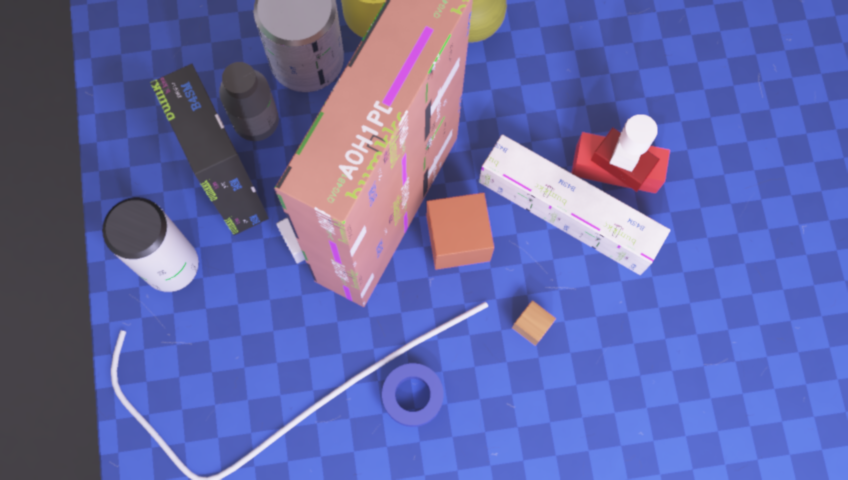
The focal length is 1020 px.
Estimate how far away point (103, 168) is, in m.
0.987
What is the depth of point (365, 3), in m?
0.952
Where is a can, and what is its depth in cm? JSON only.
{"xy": [150, 244], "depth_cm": 82.9}
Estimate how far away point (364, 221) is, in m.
0.745
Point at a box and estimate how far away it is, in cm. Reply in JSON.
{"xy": [573, 205], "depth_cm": 93.0}
